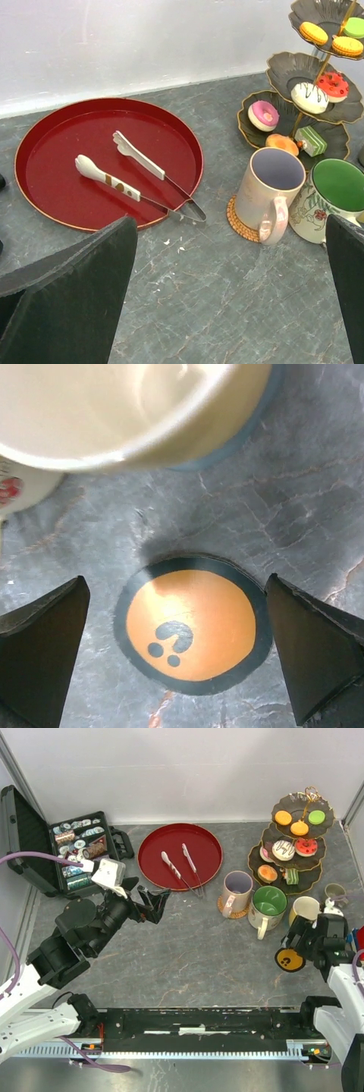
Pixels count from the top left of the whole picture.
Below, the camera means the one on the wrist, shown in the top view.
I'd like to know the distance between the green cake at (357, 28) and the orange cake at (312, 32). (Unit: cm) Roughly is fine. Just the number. 10
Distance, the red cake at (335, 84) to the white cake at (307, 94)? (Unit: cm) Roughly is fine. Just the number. 9
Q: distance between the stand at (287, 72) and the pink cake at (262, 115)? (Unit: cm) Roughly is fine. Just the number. 11
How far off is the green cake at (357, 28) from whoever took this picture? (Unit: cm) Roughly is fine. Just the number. 50
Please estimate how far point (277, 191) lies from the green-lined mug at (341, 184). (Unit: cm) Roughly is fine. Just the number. 13
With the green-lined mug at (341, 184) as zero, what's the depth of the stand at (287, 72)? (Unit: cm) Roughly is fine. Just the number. 9
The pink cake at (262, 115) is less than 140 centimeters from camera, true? Yep.
